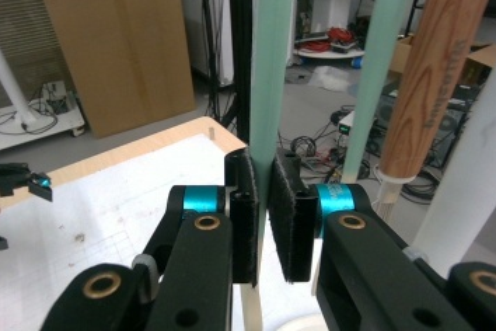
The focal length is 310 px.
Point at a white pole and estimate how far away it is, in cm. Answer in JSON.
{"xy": [489, 156], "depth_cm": 10.2}
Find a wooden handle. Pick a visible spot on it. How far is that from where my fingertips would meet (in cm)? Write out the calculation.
Where the fingertips would meet: pixel (253, 179), depth ~ 11.2 cm
Wooden handle: pixel (451, 17), depth ~ 11.5 cm
Forward = object depth - fingertip depth = 11.5 - 11.2 = 0.3 cm
Right of the fingertips ~ 7.6 cm
Down from the fingertips ~ -6.1 cm
Straight-line distance = sqrt(forward**2 + right**2 + down**2) = sqrt(0.3**2 + 7.6**2 + (-6.1)**2) = 9.7 cm
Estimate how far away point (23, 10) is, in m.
2.090
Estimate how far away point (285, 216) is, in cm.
8.7
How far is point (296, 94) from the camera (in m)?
2.371
